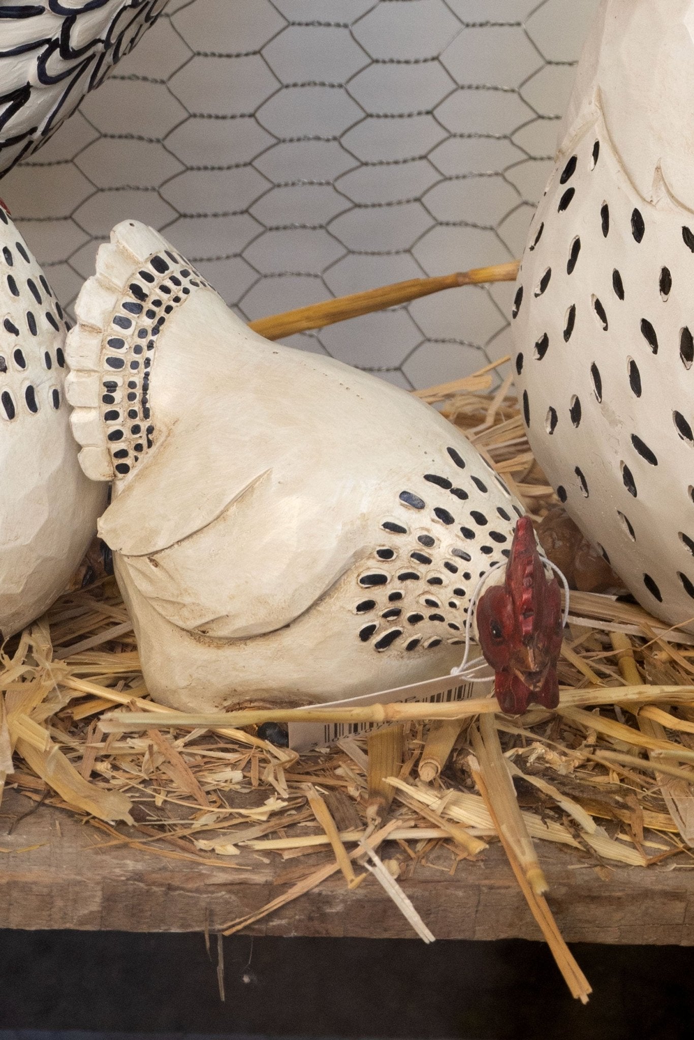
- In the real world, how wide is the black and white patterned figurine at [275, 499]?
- About 88 mm, judging by the image.
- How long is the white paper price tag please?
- That's around 52 mm.
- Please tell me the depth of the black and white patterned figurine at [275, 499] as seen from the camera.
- The depth is 382 mm.
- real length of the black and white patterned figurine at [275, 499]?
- I'd say 147 mm.
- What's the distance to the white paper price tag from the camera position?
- Roughly 386 mm.
